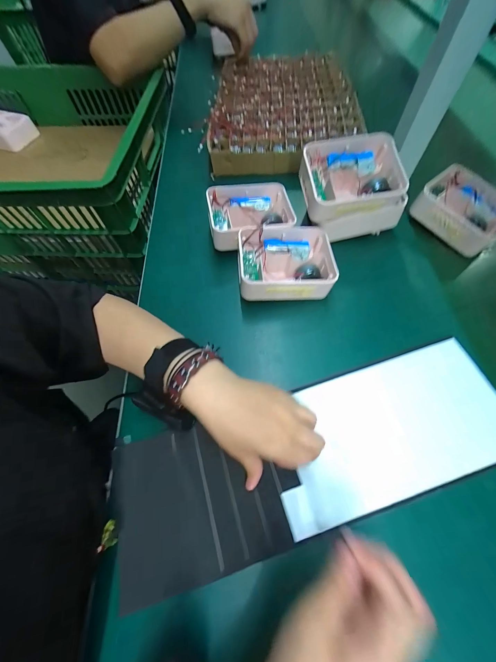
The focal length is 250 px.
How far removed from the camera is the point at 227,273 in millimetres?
598

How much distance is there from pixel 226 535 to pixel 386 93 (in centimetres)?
150.3

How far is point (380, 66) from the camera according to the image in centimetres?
93.7

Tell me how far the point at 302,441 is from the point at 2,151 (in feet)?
3.311

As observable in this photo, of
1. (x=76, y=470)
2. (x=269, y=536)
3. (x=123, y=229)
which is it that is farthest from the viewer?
(x=123, y=229)

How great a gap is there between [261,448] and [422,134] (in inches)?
18.12

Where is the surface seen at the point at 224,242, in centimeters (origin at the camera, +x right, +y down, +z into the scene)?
(-3.5, -13.0, 36.8)

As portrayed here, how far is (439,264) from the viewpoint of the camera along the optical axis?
1.289ft

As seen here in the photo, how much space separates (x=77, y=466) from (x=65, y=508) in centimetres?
3.2

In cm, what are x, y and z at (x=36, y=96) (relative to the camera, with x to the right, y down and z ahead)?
(-56.8, -62.8, 66.7)

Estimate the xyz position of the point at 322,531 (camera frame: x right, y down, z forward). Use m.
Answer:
(0.072, 0.195, 0.242)

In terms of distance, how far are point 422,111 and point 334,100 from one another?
255 millimetres

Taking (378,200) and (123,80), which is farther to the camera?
(123,80)

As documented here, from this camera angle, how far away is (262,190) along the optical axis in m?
0.399

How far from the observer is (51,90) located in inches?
25.61

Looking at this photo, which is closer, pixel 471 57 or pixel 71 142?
pixel 471 57

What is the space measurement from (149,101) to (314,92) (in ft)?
1.093

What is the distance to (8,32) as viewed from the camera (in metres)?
0.936

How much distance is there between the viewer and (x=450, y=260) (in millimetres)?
391

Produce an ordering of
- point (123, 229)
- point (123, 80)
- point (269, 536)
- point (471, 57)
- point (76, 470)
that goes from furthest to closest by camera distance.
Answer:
point (123, 80)
point (123, 229)
point (471, 57)
point (269, 536)
point (76, 470)

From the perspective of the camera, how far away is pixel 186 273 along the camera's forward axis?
59.8 centimetres

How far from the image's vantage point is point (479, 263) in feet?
1.235

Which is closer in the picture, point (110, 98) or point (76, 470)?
point (76, 470)
